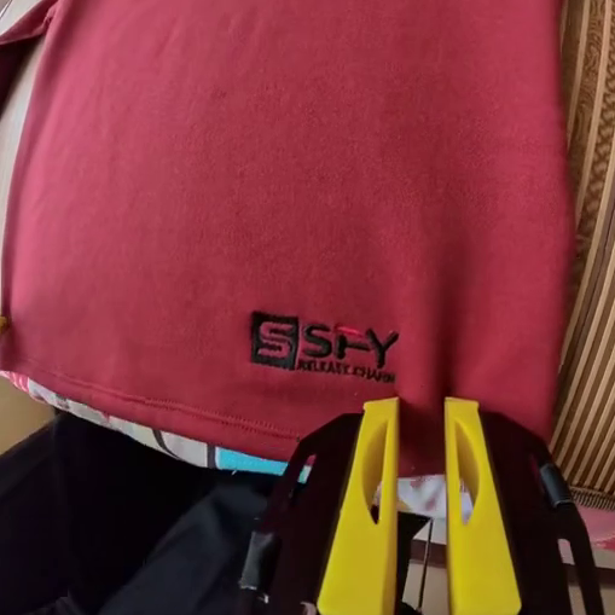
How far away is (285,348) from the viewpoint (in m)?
0.195

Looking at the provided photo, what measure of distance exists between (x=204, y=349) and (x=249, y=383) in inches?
1.45

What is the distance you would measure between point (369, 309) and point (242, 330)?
0.077m

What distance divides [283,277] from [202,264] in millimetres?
54

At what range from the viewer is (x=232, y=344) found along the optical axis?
20.8 centimetres

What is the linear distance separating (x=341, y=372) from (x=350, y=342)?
0.70 inches

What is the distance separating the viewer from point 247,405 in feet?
0.694

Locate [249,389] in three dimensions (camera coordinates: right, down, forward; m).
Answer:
(-0.037, 0.048, 0.209)

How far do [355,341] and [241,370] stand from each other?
7.6 centimetres

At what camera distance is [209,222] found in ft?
0.651

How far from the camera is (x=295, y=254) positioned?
184 mm

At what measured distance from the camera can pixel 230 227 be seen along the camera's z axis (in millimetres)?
195

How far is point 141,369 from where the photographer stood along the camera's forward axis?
9.55 inches

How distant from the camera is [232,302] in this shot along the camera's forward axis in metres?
0.204

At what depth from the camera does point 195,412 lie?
0.747 ft

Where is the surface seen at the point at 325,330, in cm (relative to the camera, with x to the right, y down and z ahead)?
(0.9, 1.2, 18.4)

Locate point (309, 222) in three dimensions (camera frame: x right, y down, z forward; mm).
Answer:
(0, -43, 177)
